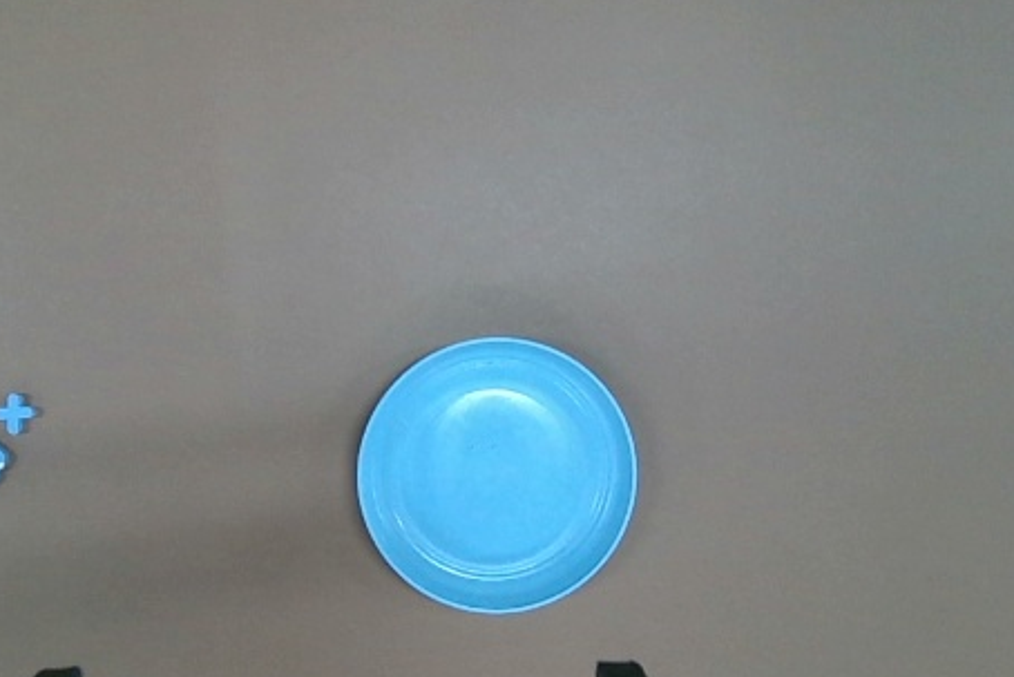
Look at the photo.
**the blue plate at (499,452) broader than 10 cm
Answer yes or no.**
yes

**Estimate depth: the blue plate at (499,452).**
63.0 cm

